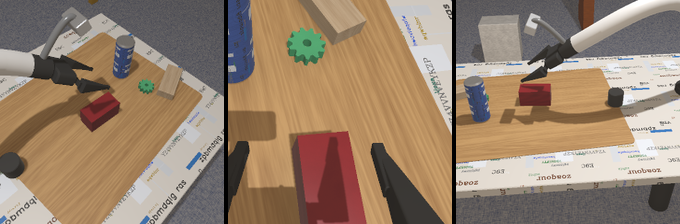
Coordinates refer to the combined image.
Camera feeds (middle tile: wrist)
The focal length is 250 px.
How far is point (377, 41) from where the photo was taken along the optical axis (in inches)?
14.25

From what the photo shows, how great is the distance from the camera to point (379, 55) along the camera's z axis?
35.3 cm

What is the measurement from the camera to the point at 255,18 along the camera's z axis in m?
0.319

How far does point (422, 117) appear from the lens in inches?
13.15

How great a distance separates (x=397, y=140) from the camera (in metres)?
0.310

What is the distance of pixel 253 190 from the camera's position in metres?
0.241
